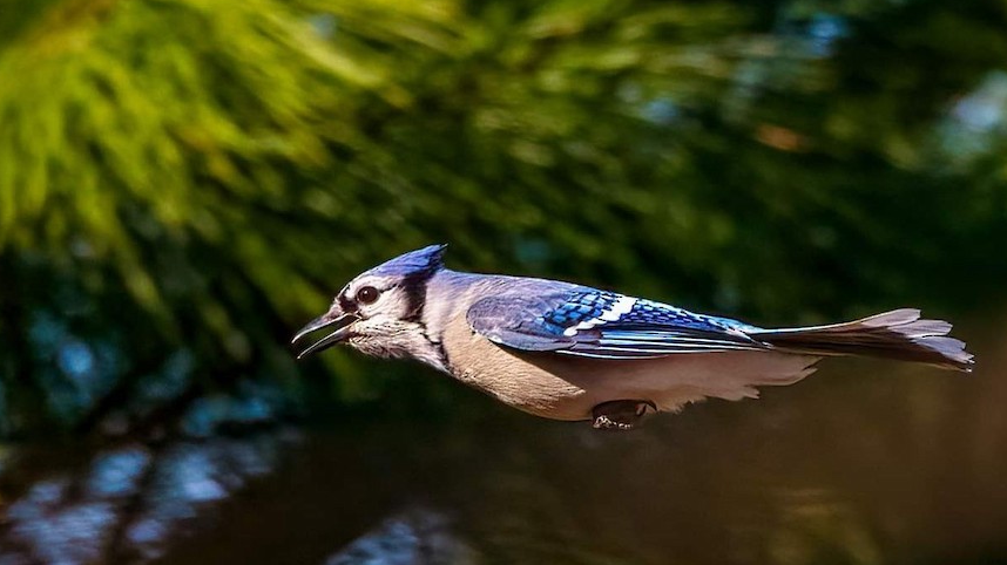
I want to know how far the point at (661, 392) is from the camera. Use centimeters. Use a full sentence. The z-distance from the camera to the point at (661, 392) is 80.9 centimeters.
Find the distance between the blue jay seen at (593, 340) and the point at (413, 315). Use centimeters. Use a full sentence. From the blue jay seen at (593, 340) to the point at (413, 315) it is 9.7 centimeters.
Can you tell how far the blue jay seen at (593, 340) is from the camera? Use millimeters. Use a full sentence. The camera sees the blue jay seen at (593, 340) at a depth of 864 millimeters.
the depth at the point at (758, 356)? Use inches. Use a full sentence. Looking through the camera, the point at (758, 356) is about 30.3 inches away.
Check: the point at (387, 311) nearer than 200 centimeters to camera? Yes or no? yes
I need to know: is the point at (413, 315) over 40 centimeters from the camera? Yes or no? yes
